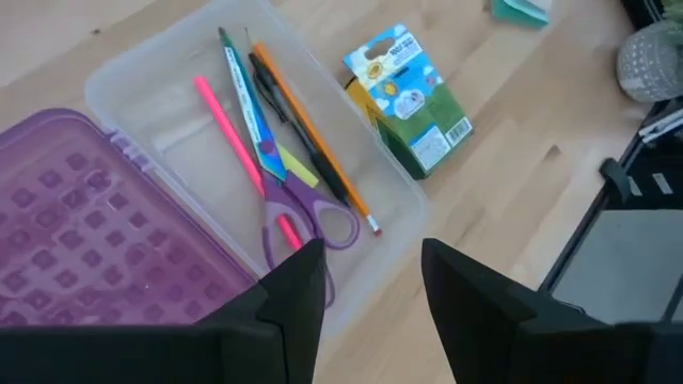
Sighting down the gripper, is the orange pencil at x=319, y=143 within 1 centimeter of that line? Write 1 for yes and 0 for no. 0
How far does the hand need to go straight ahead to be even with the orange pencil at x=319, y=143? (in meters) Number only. 0.169
